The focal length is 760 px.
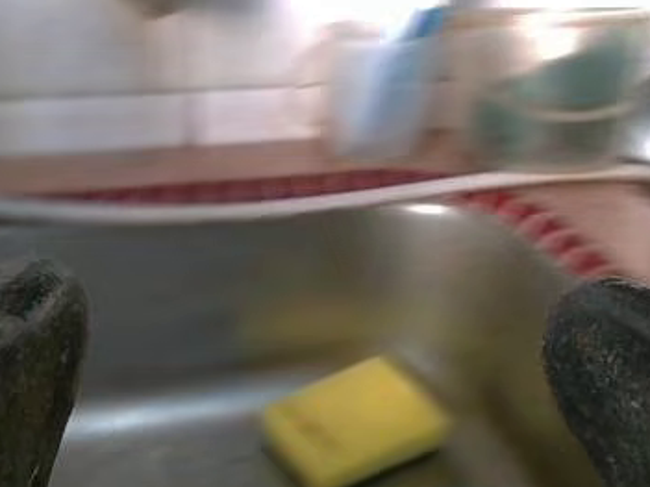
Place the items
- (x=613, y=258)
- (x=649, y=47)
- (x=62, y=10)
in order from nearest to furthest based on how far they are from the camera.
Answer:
(x=613, y=258), (x=62, y=10), (x=649, y=47)

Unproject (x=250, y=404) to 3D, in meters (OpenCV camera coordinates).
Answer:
(-0.048, 0.103, 0.476)

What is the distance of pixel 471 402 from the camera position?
0.46 metres

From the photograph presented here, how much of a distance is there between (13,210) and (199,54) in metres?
0.16

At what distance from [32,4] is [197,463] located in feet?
0.95

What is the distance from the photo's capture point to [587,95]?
0.43m

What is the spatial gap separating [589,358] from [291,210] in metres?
0.34

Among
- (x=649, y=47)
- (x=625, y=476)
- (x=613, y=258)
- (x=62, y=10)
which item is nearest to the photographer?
(x=625, y=476)

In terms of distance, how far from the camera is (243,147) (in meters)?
0.49

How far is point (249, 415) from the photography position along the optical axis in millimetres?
474

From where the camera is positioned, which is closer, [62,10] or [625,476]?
[625,476]

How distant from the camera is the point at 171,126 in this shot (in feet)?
1.58

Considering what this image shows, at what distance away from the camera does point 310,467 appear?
0.42 m

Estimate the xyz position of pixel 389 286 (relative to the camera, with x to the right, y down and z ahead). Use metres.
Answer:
(0.040, 0.026, 0.469)

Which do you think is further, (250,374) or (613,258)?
(250,374)

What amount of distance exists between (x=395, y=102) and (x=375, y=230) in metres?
0.08

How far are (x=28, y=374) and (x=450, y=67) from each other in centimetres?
39.7

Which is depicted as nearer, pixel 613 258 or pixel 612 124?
pixel 613 258

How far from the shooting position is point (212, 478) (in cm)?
43.8

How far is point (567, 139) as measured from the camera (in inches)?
17.12

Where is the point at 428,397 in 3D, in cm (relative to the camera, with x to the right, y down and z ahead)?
(6.5, 9.7, 47.8)

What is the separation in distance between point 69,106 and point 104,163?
44 millimetres

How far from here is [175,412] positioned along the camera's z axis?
0.46 m
